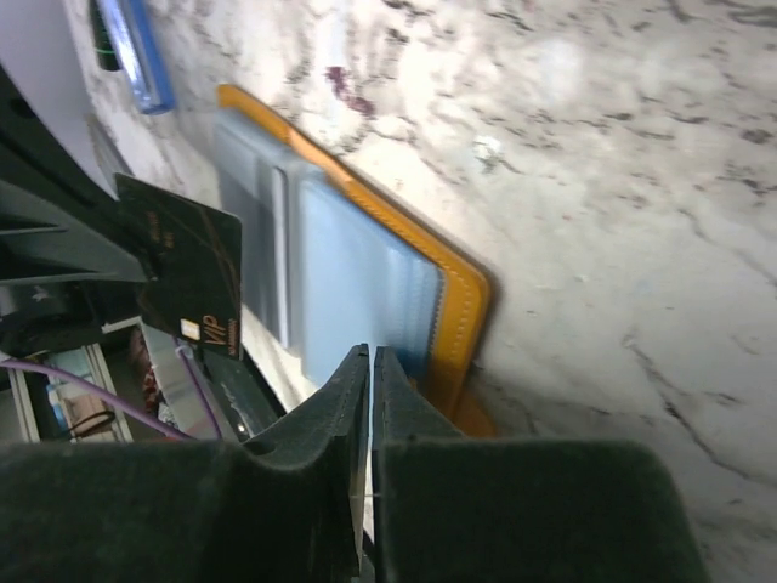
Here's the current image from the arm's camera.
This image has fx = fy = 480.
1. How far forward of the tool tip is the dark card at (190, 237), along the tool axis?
Roughly 5.9 centimeters
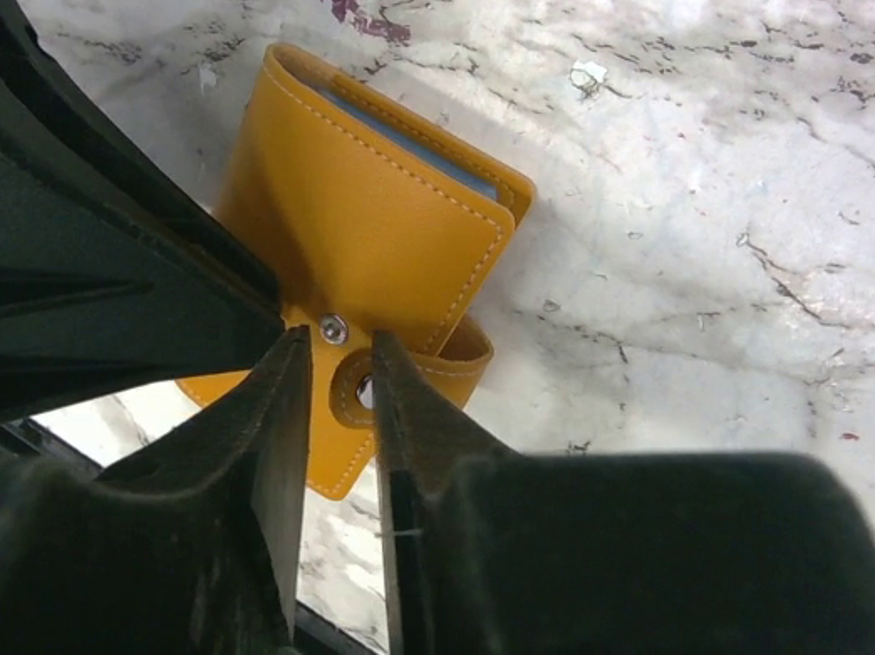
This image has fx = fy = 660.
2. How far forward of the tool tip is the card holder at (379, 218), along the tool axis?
Roughly 2.4 centimeters
